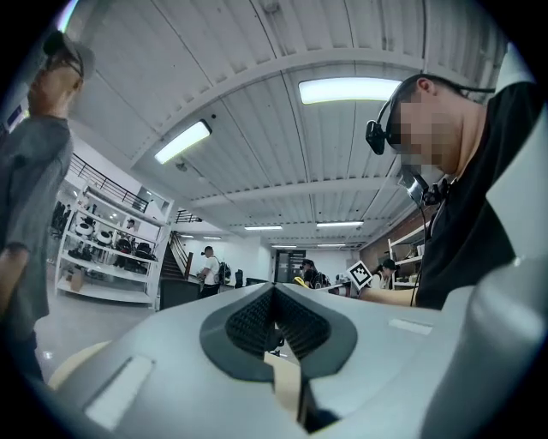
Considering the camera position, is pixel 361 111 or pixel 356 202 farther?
pixel 356 202

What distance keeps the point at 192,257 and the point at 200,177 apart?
4.756m

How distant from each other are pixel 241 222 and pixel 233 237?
0.992 metres

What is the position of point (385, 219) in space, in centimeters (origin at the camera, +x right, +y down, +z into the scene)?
(358.8, 0.5, 337.5)

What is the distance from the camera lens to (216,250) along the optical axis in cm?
525.2

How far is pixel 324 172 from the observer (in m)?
2.111

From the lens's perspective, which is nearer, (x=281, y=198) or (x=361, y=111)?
(x=361, y=111)

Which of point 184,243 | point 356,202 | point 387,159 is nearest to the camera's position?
point 387,159

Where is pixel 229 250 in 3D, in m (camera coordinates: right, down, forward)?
(-1.845, 1.324, 5.125)

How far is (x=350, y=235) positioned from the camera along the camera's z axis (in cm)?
482.7

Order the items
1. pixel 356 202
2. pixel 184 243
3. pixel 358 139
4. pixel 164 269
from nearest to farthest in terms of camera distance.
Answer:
pixel 358 139 → pixel 356 202 → pixel 164 269 → pixel 184 243

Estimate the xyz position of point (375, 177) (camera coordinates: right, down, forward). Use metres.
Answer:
(1.887, -0.760, 1.972)

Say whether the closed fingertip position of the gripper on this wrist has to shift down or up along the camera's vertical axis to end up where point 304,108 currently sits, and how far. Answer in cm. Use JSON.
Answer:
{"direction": "up", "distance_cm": 130.7}

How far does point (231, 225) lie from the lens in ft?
15.981

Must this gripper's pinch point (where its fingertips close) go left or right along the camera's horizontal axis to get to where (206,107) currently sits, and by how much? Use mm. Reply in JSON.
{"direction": "left", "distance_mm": 825}

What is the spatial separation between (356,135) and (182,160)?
8.609 feet

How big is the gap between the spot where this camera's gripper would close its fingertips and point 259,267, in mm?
5003

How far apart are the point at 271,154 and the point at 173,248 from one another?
6673 millimetres

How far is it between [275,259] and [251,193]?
3600 millimetres

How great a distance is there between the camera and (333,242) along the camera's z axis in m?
4.951

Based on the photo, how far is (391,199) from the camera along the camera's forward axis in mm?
2448

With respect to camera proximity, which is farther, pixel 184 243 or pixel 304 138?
pixel 184 243

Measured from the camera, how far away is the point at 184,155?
1920mm

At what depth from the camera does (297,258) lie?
530.1 cm

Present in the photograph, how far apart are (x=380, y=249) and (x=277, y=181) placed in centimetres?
436.8

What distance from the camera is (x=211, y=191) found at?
2992 millimetres

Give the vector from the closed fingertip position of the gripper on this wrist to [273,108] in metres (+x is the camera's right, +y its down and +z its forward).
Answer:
(-0.007, -1.329, 1.115)
